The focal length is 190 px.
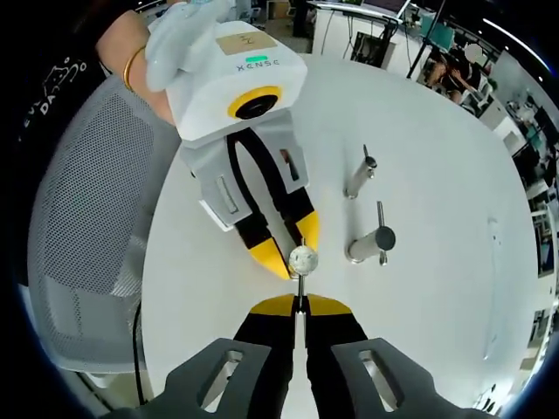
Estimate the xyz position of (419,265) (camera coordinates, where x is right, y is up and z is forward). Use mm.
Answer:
(156, -64, 178)

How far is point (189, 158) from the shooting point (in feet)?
0.34

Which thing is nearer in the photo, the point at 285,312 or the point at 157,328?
the point at 285,312

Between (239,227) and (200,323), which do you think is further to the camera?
(200,323)

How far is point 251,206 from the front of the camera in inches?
4.93

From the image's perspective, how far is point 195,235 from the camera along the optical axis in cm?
18.3

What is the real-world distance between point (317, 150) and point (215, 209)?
161 mm

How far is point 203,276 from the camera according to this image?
0.17 metres

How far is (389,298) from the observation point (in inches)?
6.50

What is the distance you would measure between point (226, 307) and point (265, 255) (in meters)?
0.08

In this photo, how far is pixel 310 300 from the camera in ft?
0.33

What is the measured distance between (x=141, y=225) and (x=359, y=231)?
1.022 ft

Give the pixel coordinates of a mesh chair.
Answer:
[87, 210]

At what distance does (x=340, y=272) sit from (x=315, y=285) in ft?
0.09

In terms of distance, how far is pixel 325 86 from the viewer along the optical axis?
290mm

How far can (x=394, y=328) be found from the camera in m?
0.15

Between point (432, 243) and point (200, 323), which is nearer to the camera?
point (200, 323)

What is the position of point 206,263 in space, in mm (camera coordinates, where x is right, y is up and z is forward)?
(-87, -52, 173)

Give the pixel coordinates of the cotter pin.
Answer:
(299,287)
